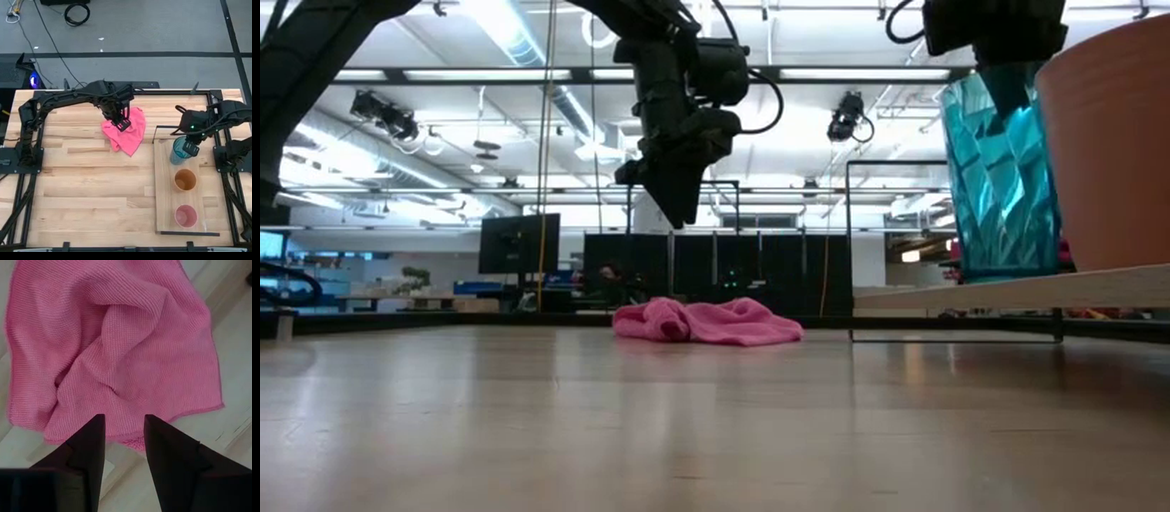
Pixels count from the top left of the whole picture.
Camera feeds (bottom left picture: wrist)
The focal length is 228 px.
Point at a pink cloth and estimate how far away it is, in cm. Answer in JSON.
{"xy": [112, 343], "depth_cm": 19.1}
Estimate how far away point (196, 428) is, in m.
0.254
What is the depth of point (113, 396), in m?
0.203
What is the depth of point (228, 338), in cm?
23.7
